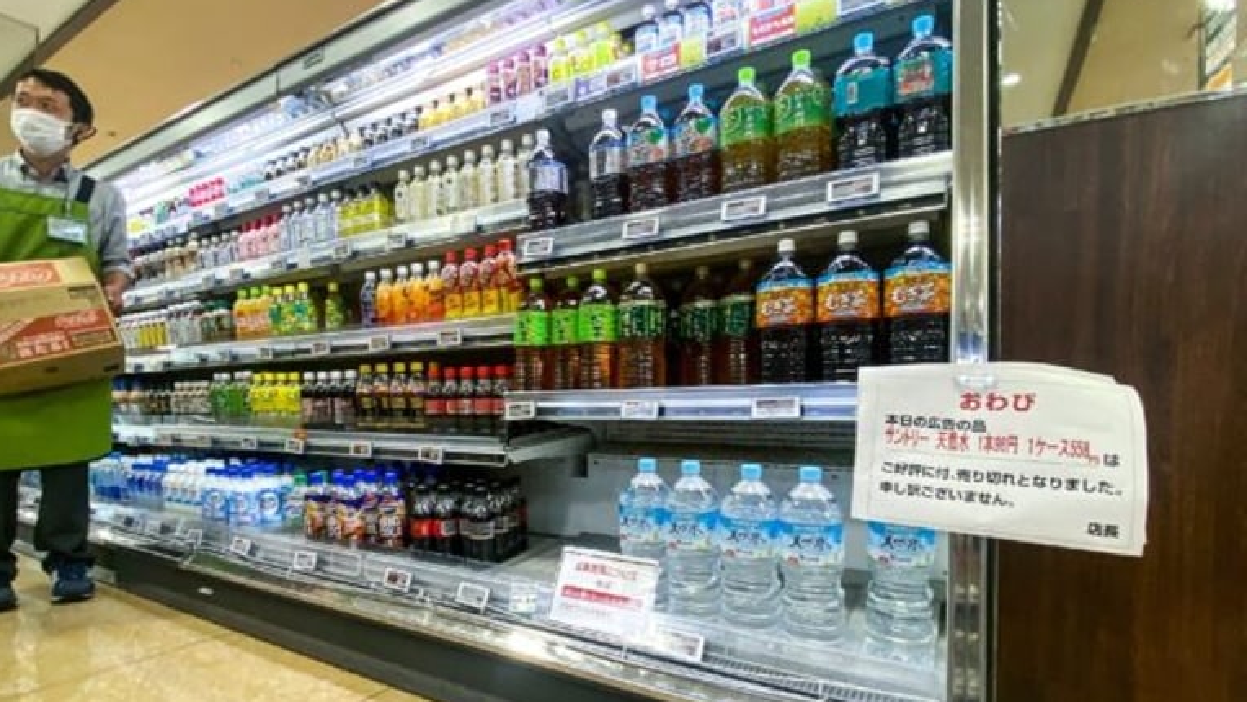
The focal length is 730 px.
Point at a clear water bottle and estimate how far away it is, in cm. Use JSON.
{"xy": [813, 559], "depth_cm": 123.0}
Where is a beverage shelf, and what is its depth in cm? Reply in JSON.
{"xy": [358, 444], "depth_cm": 175.4}
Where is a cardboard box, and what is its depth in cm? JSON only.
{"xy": [28, 325], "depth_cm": 164.7}
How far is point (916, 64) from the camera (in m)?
1.14
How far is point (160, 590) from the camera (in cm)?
194.8
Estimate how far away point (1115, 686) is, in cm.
100.1
